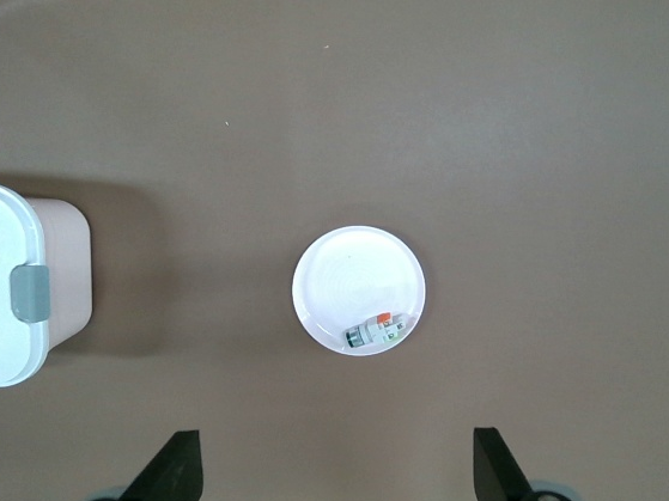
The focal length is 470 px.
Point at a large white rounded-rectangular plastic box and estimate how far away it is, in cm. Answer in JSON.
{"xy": [36, 238], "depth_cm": 51.0}
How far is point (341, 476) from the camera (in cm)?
71.1
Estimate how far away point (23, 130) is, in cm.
63.7
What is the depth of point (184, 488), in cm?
13.7
